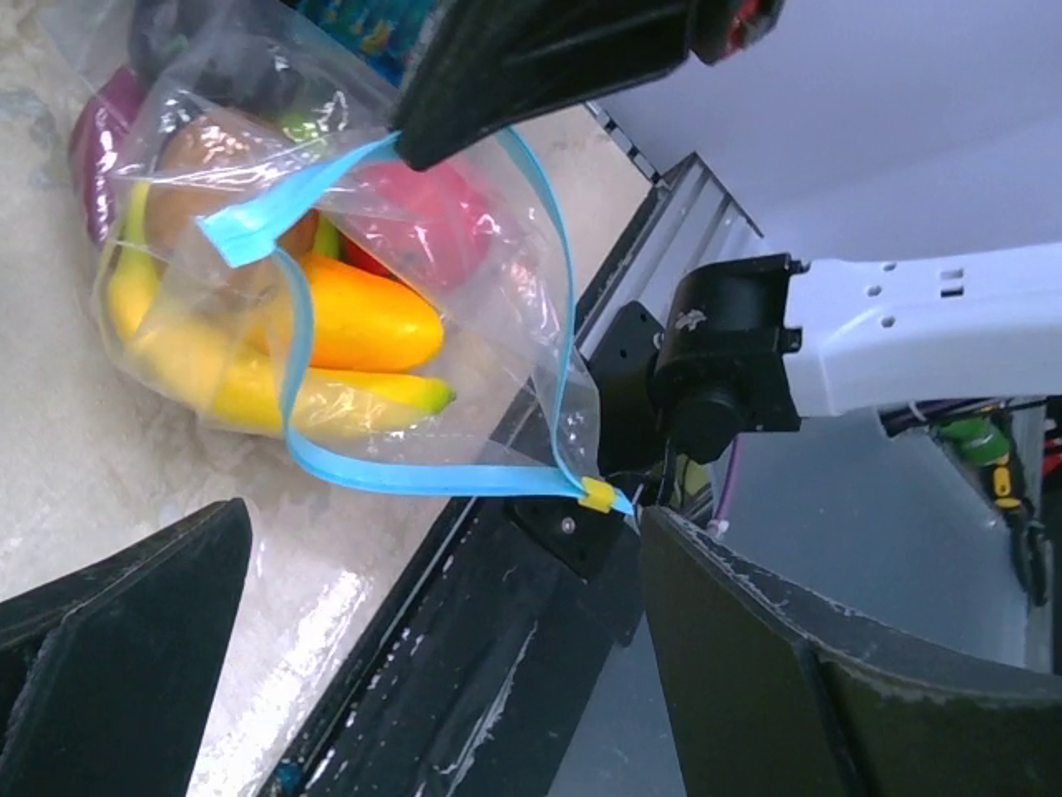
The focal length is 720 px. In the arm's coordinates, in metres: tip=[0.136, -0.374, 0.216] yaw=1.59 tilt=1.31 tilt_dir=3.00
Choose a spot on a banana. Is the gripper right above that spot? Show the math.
Banana: at (248, 391)
Where the gripper would land: (210, 621)
Error right in the image ≈ -0.013 m, ignoring height (the point only appears right of the landing spot because of the viewpoint)
Error up in the image ≈ 0.078 m
Image right, in the arm's axes = (cos(yaw), sin(yaw)) = (cos(1.59), sin(1.59)) = (-0.019, 1.000)
Image up, in the arm's axes = (-sin(yaw), cos(yaw)) = (-1.000, -0.019)
Move = error right × image right + error up × image up = -0.013 × (-0.019, 1.000) + 0.078 × (-1.000, -0.019) = (-0.078, -0.014) m
New position = tip + move = (0.136, -0.374) + (-0.078, -0.014) = (0.058, -0.388) m
Distance to move = √((-0.078)² + (-0.014)²) = 0.079 m
Lined up (within 0.02 m)? 0.079 ≥ 0.02, so no
